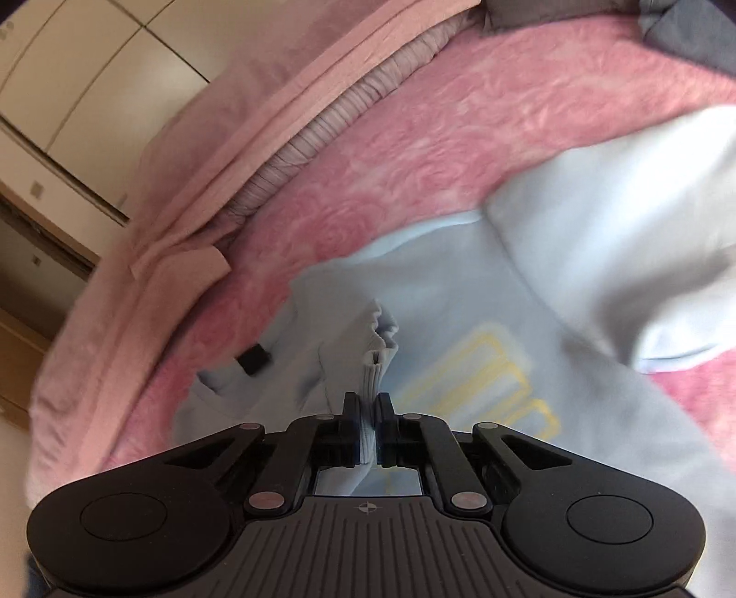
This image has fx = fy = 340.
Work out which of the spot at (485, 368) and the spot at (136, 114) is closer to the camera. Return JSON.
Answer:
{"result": "spot at (485, 368)"}
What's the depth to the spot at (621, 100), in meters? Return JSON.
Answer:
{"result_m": 0.233}
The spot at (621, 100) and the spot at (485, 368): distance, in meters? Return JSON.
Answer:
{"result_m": 0.307}
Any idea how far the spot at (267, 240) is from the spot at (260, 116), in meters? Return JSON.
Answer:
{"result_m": 0.192}
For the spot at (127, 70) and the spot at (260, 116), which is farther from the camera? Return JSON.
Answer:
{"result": "spot at (127, 70)"}
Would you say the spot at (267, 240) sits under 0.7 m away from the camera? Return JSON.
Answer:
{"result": true}
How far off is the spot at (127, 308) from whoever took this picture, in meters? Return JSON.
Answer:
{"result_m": 0.431}
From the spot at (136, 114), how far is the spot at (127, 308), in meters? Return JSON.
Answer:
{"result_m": 1.590}
